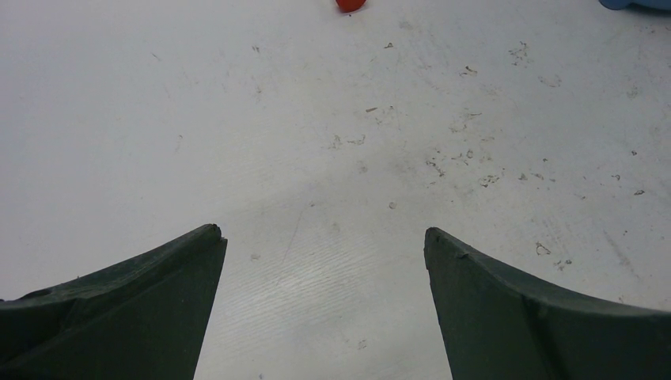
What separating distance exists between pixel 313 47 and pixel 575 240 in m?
0.34

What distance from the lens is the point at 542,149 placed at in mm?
350

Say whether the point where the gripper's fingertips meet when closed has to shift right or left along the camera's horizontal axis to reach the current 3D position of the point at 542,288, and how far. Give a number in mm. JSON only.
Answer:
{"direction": "right", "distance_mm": 56}

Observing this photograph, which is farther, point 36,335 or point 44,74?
point 44,74

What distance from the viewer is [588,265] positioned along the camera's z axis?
0.31m

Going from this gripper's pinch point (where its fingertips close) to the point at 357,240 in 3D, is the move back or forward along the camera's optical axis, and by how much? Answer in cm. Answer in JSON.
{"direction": "forward", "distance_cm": 16.7}

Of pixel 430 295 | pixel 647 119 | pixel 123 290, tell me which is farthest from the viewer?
pixel 647 119

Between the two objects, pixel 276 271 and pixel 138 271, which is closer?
pixel 138 271

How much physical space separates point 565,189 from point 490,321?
31.6 centimetres

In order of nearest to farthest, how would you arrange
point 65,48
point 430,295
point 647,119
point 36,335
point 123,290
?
point 36,335
point 123,290
point 430,295
point 647,119
point 65,48

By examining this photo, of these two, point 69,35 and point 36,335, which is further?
point 69,35

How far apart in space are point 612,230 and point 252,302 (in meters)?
0.34

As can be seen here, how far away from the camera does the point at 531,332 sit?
66mm

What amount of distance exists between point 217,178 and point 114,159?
11.1 cm

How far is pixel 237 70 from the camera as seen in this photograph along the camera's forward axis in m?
0.39

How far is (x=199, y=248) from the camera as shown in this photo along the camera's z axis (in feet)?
0.40

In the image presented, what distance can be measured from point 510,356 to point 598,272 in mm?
307

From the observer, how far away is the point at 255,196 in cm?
33.3

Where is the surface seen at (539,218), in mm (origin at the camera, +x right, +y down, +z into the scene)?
(196, 22, 324)

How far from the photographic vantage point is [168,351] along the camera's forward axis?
10.2cm

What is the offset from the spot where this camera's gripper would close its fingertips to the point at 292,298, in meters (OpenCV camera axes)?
(-0.031, 0.074, 0.149)

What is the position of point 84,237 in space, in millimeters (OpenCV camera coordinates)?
(-234, 41, 318)

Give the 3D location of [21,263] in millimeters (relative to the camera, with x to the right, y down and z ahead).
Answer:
(-285, 63, 310)

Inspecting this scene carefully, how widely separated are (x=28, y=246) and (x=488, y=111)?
475mm

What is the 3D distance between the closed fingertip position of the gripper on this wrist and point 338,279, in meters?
0.17

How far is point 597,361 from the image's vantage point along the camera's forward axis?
5.3 cm

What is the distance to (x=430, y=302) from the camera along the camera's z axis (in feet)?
0.97
